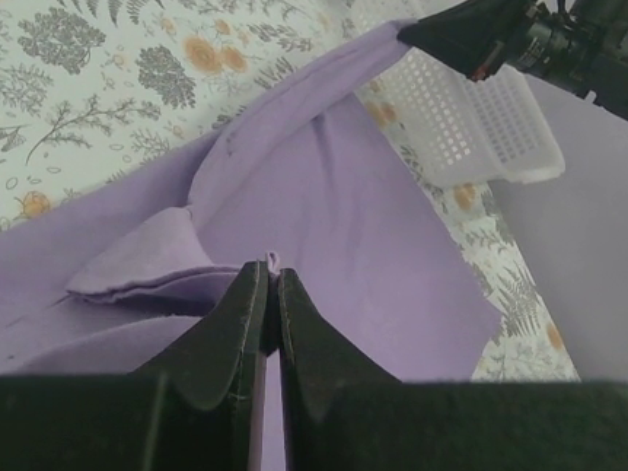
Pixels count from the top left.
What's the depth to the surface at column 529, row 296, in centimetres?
82.8 cm
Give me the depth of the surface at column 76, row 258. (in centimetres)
34.8 cm
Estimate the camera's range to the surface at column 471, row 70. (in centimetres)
59.9 cm
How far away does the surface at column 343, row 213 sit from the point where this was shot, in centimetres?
57.7 cm
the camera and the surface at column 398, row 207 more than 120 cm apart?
No
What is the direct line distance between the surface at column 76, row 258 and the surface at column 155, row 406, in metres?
0.345 m
